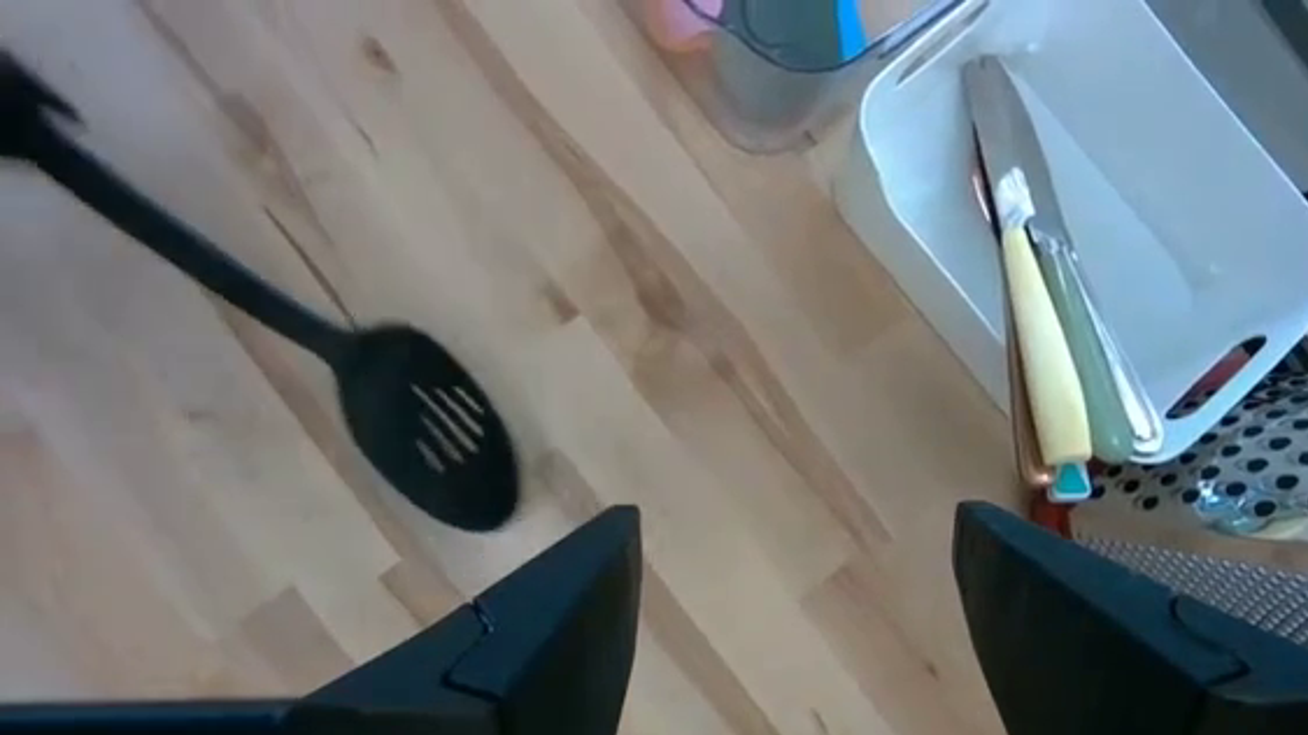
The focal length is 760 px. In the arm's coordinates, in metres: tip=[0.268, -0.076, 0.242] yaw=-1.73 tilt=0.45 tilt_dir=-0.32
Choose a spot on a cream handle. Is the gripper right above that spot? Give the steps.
Cream handle: pixel (1053, 382)
Where the gripper would land: (723, 500)
Gap right in the picture ≈ 0.127 m
Gap up in the picture ≈ 0.048 m
Picture right, in the arm's axes = (cos(yaw), sin(yaw)) = (cos(-1.73), sin(-1.73)) = (-0.159, -0.987)
Picture up, in the arm's axes = (-sin(yaw), cos(yaw)) = (0.987, -0.159)
Move = gap right · picture right + gap up · picture up = 0.127 · (-0.159, -0.987) + 0.048 · (0.987, -0.159) = (0.027, -0.133) m
New position = tip + move = (0.268, -0.076) + (0.027, -0.133) = (0.295, -0.209) m
Length of the move = √(0.027² + (-0.133)²) = 0.136 m
Lined up (within 0.02 m)? 0.136 ≥ 0.02, so no
